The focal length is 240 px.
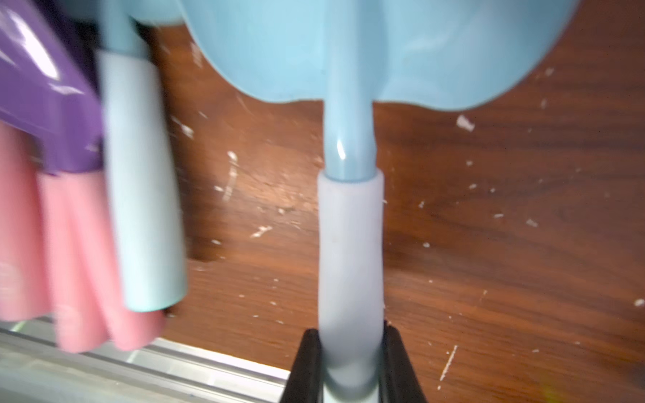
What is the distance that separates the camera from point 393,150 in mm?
107

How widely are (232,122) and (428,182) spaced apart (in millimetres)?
94

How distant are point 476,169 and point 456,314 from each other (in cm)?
7.1

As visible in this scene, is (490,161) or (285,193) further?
(285,193)

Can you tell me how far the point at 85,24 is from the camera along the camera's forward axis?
9.7 cm

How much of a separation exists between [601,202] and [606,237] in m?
0.016

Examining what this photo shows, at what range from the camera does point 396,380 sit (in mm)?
62

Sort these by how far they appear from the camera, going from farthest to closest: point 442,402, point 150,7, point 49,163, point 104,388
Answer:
point 104,388, point 442,402, point 49,163, point 150,7

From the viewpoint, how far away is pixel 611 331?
10.7cm

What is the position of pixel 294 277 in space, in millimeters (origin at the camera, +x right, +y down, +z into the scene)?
(-15, 40, 137)

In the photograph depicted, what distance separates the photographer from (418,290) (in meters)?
0.123

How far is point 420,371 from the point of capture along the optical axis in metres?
0.135

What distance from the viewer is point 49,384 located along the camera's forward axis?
217 millimetres

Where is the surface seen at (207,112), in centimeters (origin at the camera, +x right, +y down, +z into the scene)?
(-5.3, -3.9, 11.6)

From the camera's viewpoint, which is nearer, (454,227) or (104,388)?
(454,227)

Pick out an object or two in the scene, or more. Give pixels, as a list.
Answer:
- aqua shovel (350,232)

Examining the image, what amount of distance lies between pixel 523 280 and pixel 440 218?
0.050m

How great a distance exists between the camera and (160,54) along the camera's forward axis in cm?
11.0
